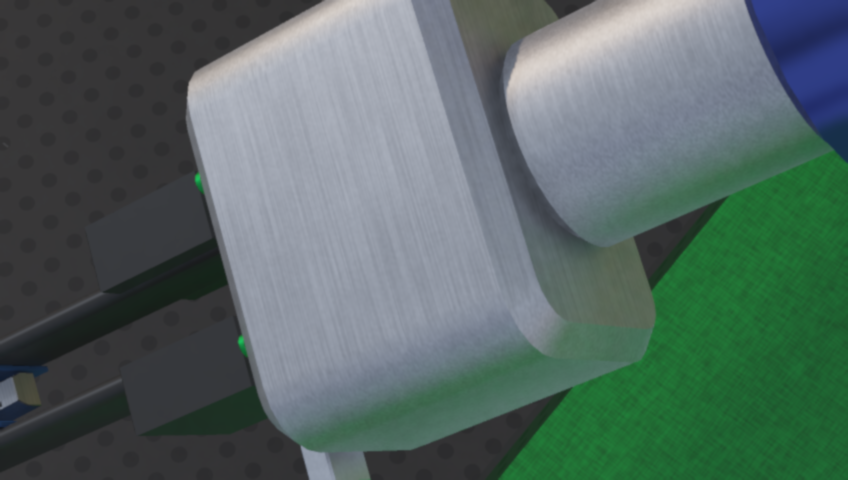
Query: I'm trying to figure out if pixel (566,471) or pixel (294,309) is closer to the camera. Which?
Result: pixel (294,309)
Query: Checking: how far is pixel (594,146) from my camera right now? No need to be exact. Don't use digits.
Result: thirty-two centimetres
Query: How much farther away does pixel (549,403) sit than pixel (433,383)? No need to be exact. Don't use digits.
Result: twenty-eight centimetres
Query: Measure pixel (11,118) to pixel (594,146), straight line. No need to be exact. Don't use digits.
Result: thirty-seven centimetres
Query: Which of the two, pixel (672,149) or pixel (11,118), is further from the camera?
Result: pixel (11,118)
